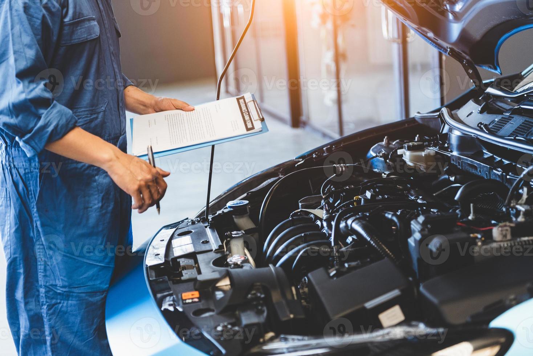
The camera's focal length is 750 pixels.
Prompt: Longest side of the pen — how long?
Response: Around 0.4 feet.

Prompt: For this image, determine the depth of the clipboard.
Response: Around 5.5 feet.

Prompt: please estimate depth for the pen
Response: Around 4.8 feet.

